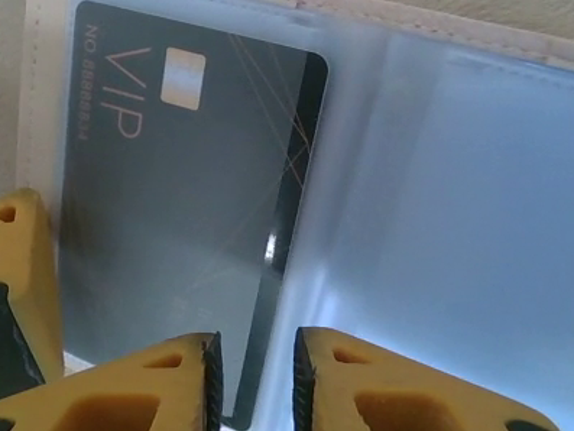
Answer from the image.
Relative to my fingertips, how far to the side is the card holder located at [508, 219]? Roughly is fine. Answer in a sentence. Compared with the fingertips, the card holder located at [508, 219] sits off to the side by 4 centimeters to the right.
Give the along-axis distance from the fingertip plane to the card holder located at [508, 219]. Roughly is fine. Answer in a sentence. Counting only the direction the gripper points, the card holder located at [508, 219] is ahead of the jaw tips by 2 centimeters.
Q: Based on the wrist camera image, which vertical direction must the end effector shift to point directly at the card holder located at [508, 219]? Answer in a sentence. As shown by the wrist cam, the gripper reaches the card holder located at [508, 219] in aim by moving up.
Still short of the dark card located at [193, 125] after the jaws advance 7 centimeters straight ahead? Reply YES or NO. NO
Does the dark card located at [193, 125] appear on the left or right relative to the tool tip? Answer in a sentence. For alignment with the dark card located at [193, 125], the direction of travel is left.
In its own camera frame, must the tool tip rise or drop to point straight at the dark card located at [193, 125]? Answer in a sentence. To line up on the dark card located at [193, 125], the camera view shows the gripper should go up.
